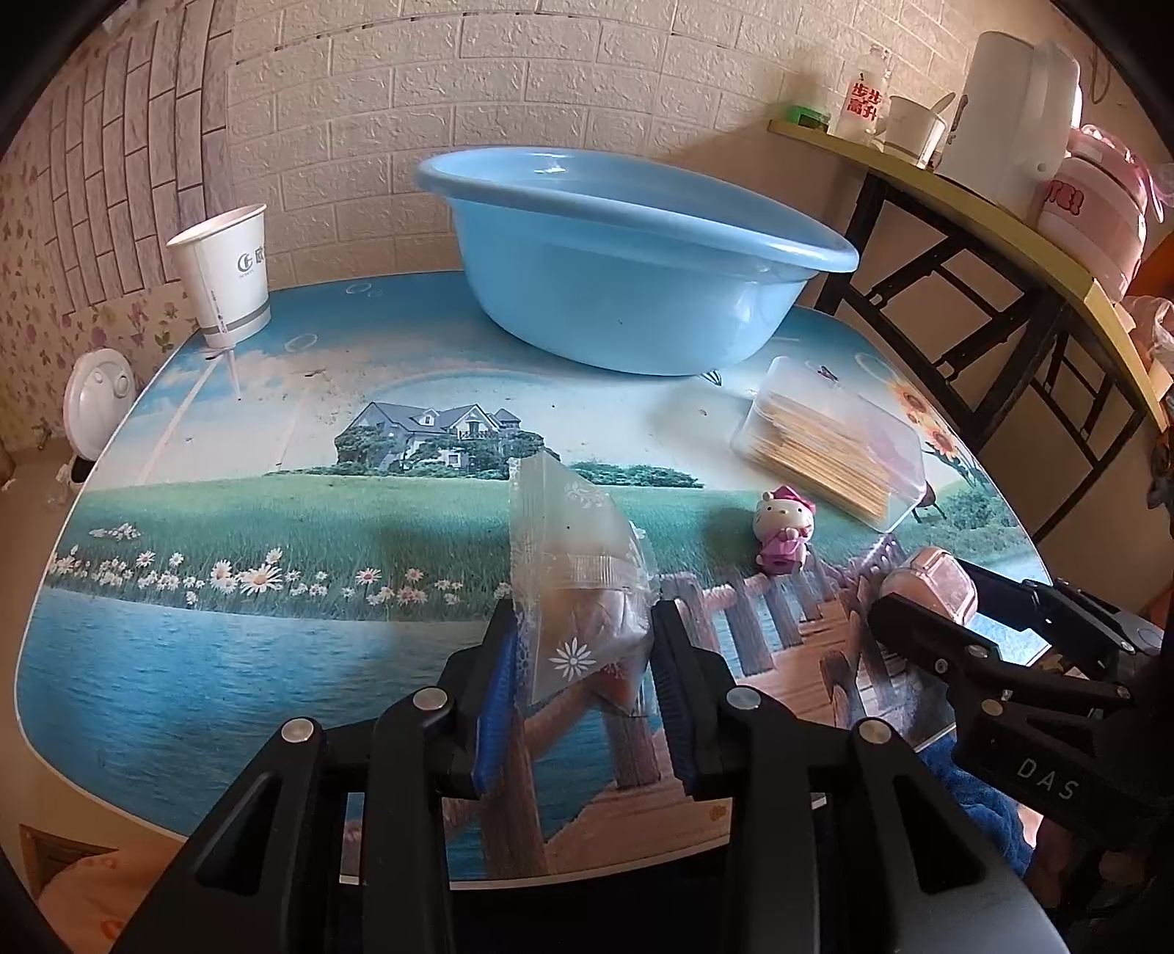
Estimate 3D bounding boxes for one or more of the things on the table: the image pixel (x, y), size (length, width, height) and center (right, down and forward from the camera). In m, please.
- pink hello kitty figurine: [783, 521], [0.034, 0.021, 0.020], [0.071, 0.019, 0.158] m

